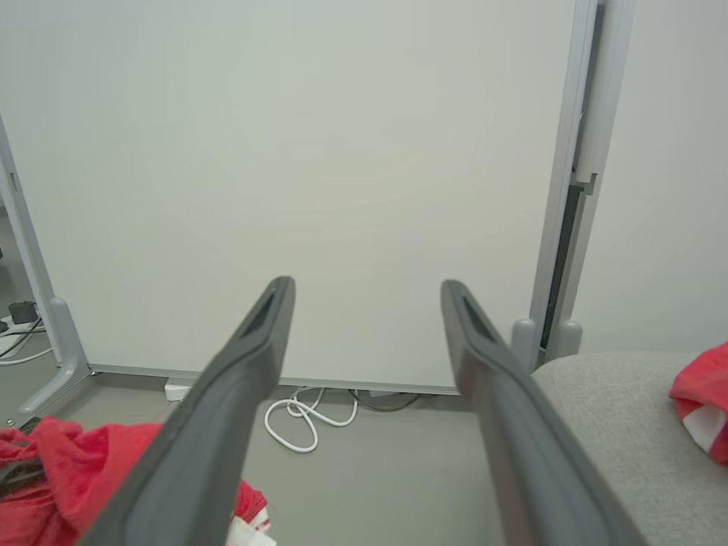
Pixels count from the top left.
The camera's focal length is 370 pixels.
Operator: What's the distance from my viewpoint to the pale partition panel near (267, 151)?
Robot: It's 614 mm away.
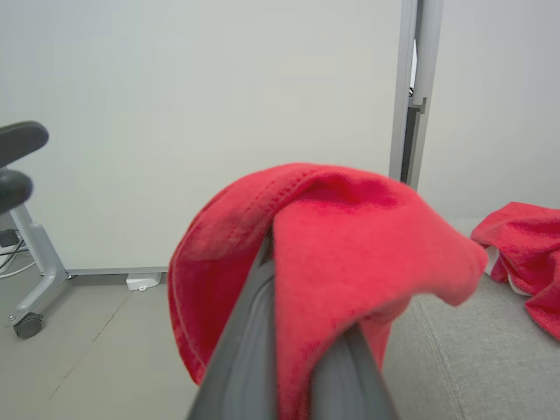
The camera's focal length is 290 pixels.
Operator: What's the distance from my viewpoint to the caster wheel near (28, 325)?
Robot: It's 753 mm away.
